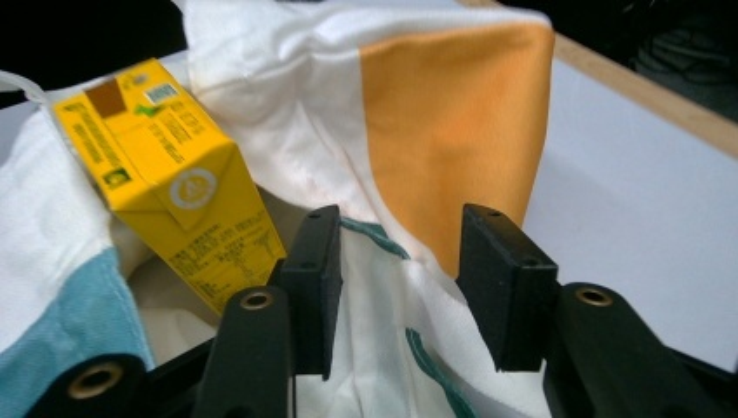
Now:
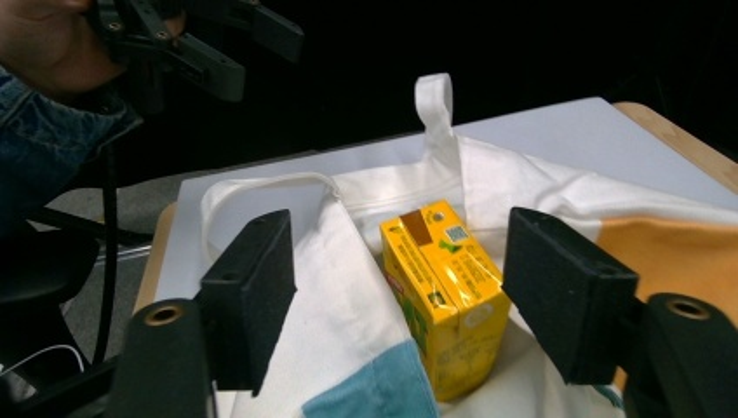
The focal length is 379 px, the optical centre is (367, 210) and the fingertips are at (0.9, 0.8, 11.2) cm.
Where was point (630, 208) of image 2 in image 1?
[387, 26]
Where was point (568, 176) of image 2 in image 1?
[321, 10]
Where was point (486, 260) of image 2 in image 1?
[197, 114]
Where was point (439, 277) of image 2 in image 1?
[126, 150]
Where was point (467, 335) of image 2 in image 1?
[197, 222]
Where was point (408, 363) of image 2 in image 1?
[99, 279]
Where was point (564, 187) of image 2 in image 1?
[318, 22]
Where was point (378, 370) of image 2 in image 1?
[63, 303]
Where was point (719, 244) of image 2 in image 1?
[484, 52]
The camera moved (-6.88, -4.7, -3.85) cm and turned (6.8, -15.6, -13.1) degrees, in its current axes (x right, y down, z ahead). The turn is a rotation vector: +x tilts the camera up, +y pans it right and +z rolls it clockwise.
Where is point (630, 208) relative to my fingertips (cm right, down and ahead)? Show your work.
Match in image 1: (387, 26)
Lens distortion: small
Corrected for the turn = (387, 26) rotated by (-6.8, 15.6, 13.1) degrees = (528, 90)
Parallax in y = 90 - 208 = -118 px
Pixels from centre = 90 - 210 = -120 px
Depth = (focal length × move down - pixels from centre × move ahead) / parallax = (379 × (-4.7) - (-120) × (-3.85)) / (-118) = (-1781.3 - 462) / (-118) = -2243.3 / (-118) = 19.0 cm
Right of the camera ≈ 13.4 cm
Down from the camera ≈ -0.1 cm
From the fingertips = (right, down, depth) - fingertips = (13.4, -0.1, 19.0) - (0.9, 0.8, 11.2) = (12.5, -0.9, 7.8) cm
Between the fingers? no
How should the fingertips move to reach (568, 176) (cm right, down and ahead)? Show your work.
Match in image 1: (321, 10)
Lens distortion: small
Corrected for the turn = (321, 10) rotated by (-6.8, 15.6, 13.1) degrees = (464, 68)
Parallax in y = 68 - 176 = -108 px
Pixels from centre = 68 - 210 = -142 px
Depth = (focal length × move down - pixels from centre × move ahead) / parallax = (379 × (-4.7) - (-142) × (-3.85)) / (-108) = (-1781.3 - 546.7) / (-108) = -2328 / (-108) = 21.6 cm
Right of the camera = (x - centre x) × depth / focal length = (568 - 367) × 21.6 / 379 = 11.5 cm
Down from the camera = (y - centre y) × depth / focal length = (176 - 210) × 21.6 / 379 = -1.9 cm
From the fingertips = (right, down, depth) - fingertips = (11.5, -1.9, 21.6) - (0.9, 0.8, 11.2) = (10.6, -2.7, 10.4) cm
Between the fingers? no
